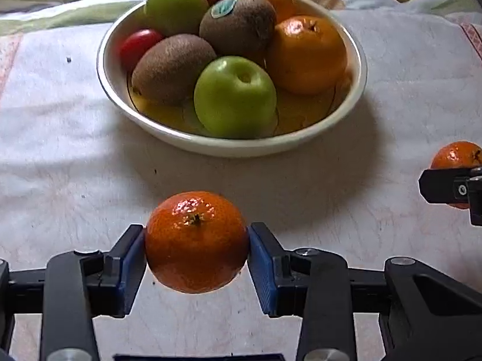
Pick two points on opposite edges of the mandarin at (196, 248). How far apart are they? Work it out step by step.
Physical size ≈ 3.3 cm
Opposite edges: (189, 191), (203, 293)
Apparent size = sqrt((203 - 189)^2 + (293 - 191)^2) = 103 px
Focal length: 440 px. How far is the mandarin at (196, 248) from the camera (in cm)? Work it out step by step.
Depth = focal length * physical size / apparent size = 440 * 3.3 / 103 = 14.1 cm
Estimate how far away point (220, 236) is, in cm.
13.2
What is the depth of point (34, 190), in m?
0.273
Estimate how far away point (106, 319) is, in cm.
21.5
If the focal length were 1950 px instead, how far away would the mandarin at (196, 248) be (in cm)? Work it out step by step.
Depth = focal length * physical size / apparent size = 1950 * 3.3 / 103 = 62.5 cm
